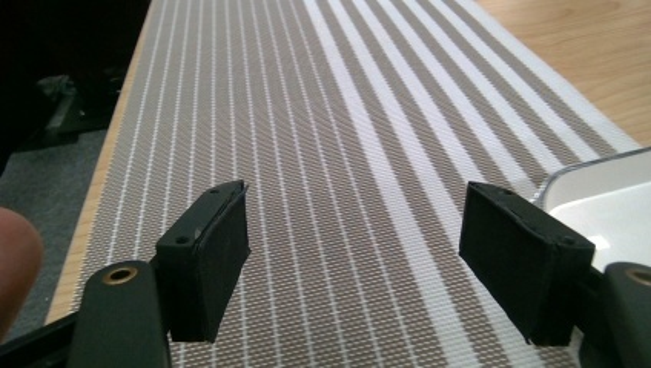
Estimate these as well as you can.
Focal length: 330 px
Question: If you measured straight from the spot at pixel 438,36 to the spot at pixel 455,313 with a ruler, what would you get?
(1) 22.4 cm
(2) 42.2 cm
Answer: 1

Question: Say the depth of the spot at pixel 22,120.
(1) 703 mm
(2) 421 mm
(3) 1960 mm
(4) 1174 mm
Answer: 4

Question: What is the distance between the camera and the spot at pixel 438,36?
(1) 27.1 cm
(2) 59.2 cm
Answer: 1

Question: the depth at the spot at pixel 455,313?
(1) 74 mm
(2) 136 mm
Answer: 2

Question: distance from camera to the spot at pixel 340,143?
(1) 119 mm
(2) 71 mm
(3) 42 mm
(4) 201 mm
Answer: 4

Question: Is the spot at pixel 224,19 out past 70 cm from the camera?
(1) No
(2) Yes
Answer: 1

